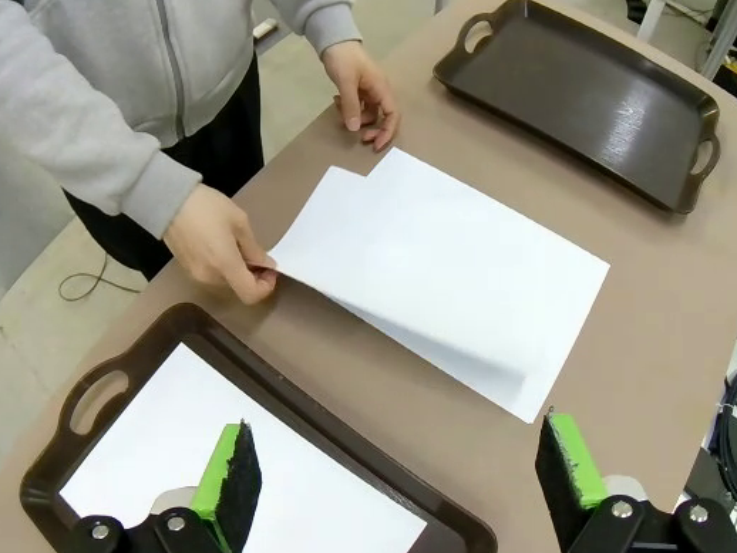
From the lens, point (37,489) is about 42.4 centimetres away.
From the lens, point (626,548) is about 7.9 centimetres away.
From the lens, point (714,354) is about 50.2 centimetres away.
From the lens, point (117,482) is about 43.8 centimetres away.
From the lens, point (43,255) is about 164.7 centimetres away.
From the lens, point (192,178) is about 45.0 centimetres away.
